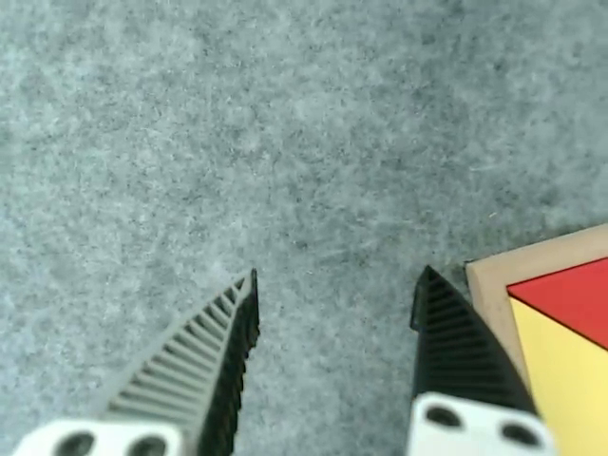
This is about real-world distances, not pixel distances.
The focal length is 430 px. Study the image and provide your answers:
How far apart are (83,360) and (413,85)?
155mm

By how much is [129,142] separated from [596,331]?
17.9 centimetres

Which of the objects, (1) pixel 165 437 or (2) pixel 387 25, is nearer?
(1) pixel 165 437

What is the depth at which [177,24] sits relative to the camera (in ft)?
0.488

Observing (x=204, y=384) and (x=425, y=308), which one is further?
(x=425, y=308)

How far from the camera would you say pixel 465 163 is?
0.520 ft

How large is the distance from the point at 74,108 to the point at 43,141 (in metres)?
0.015

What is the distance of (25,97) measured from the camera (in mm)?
147

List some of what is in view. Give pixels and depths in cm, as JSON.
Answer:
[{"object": "tray", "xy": [490, 286], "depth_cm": 15.2}]

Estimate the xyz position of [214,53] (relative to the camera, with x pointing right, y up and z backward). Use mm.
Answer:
(-31, 61, -150)

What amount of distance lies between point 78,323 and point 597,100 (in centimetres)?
20.7

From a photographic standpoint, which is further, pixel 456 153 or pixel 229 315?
pixel 456 153

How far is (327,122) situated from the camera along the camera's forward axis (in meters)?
0.155

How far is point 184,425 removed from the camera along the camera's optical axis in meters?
0.076

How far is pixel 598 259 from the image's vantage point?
155 mm

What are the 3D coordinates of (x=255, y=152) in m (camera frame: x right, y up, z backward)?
(-0.017, 0.027, -0.153)

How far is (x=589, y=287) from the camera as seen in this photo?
0.505 ft

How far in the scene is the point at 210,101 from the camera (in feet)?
0.494
